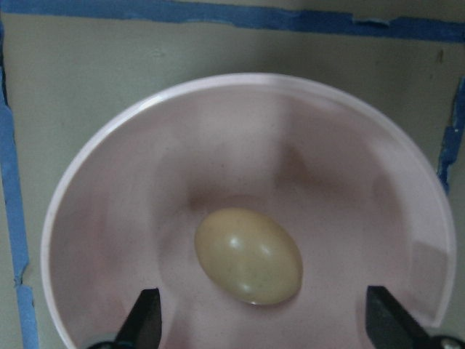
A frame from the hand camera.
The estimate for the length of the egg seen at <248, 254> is 2.2 inches.
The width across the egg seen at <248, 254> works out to 1.6 inches.
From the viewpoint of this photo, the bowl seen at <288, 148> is 6.6 inches away.
